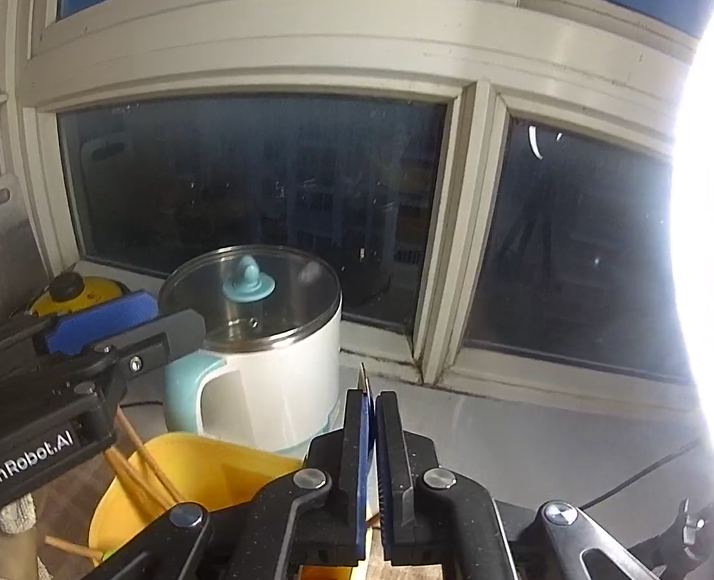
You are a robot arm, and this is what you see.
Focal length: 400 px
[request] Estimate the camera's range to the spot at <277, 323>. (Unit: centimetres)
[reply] Looks like 30.3 centimetres.
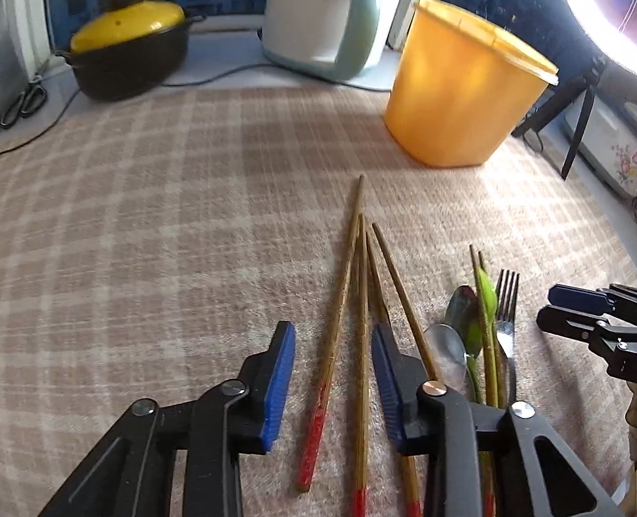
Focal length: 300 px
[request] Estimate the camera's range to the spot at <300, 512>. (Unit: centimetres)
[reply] Looks like 11.2 centimetres.
